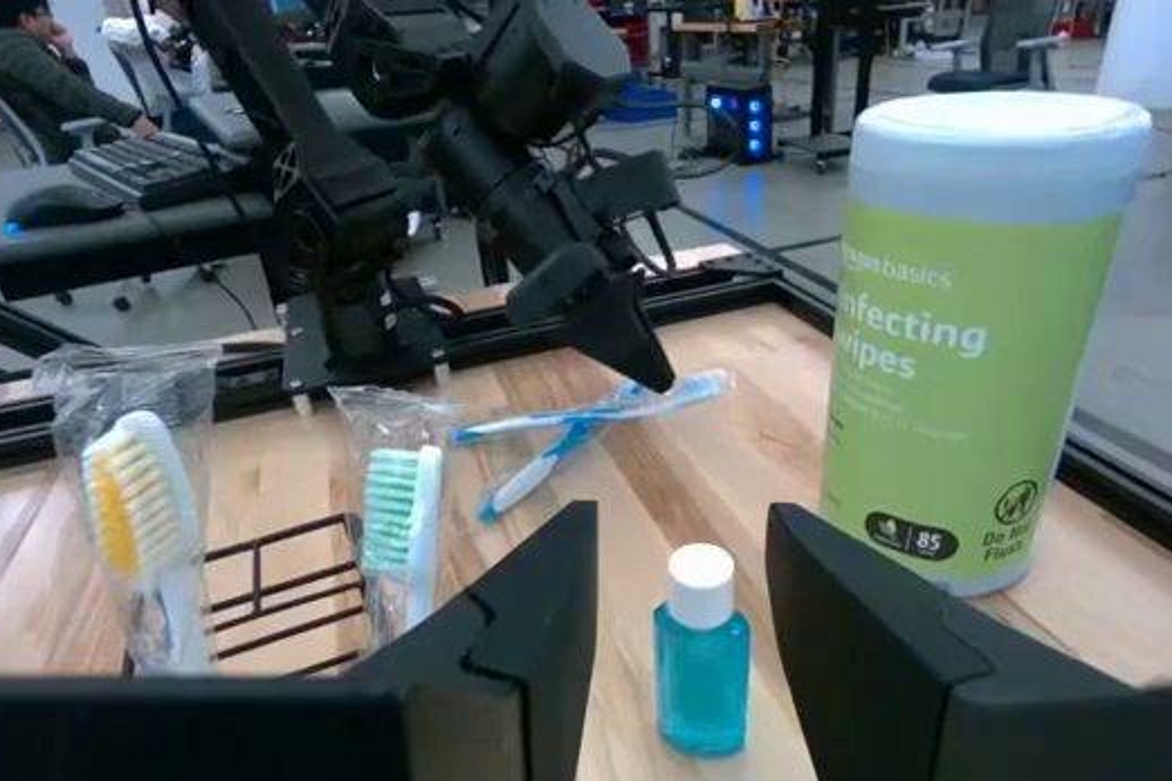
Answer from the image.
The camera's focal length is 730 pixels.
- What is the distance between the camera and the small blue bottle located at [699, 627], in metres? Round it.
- 0.25 m
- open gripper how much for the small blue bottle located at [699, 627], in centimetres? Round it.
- 3 cm
